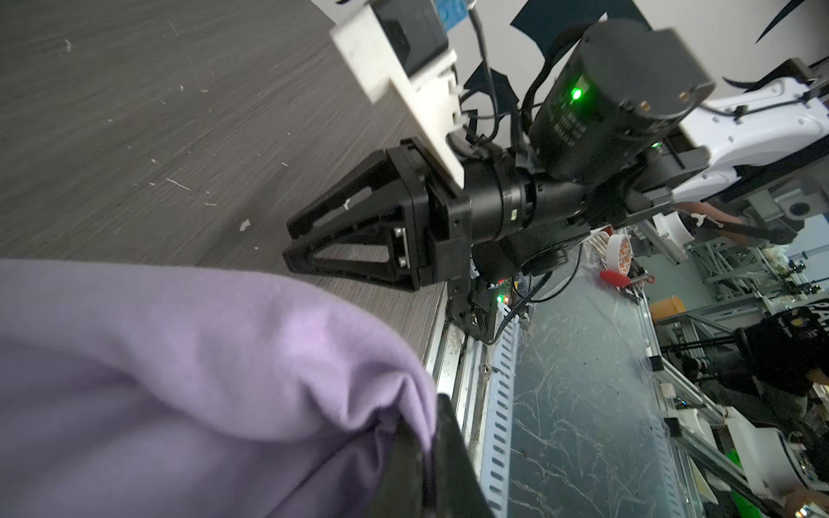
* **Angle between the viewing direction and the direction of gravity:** 43 deg
